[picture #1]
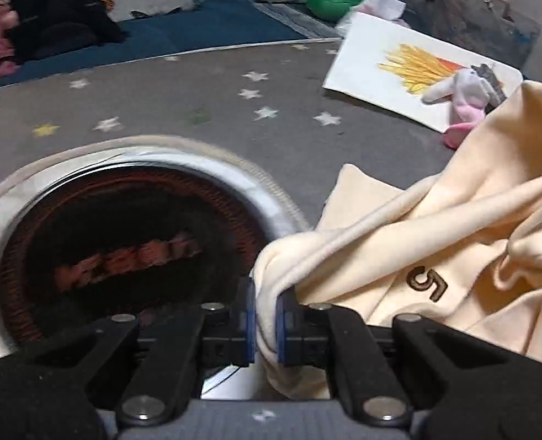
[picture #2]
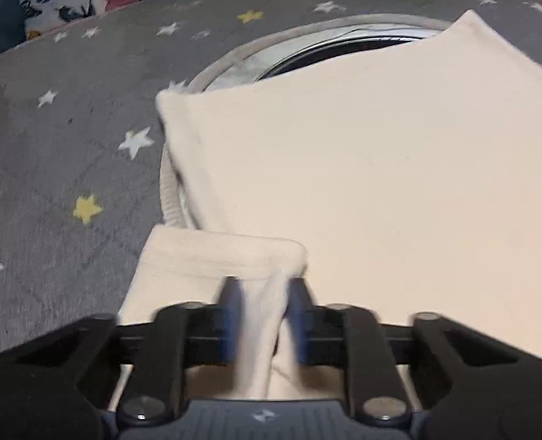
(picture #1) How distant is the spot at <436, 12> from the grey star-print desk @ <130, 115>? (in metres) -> 1.546 metres
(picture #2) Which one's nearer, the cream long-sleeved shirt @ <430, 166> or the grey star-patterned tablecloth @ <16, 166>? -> The cream long-sleeved shirt
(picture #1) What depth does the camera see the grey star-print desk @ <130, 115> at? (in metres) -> 0.428 metres
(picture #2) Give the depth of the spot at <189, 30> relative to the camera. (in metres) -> 0.360 metres
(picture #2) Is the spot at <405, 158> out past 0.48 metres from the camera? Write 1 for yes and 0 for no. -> 0
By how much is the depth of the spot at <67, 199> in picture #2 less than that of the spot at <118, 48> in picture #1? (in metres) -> 0.986 metres
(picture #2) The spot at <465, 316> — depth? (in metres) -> 0.160 metres
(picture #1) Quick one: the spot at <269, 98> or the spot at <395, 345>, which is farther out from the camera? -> The spot at <269, 98>
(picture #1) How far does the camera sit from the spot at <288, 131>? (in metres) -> 0.435 metres
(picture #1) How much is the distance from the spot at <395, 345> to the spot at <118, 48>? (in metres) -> 1.387 metres
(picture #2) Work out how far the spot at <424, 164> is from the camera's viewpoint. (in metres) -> 0.216 metres
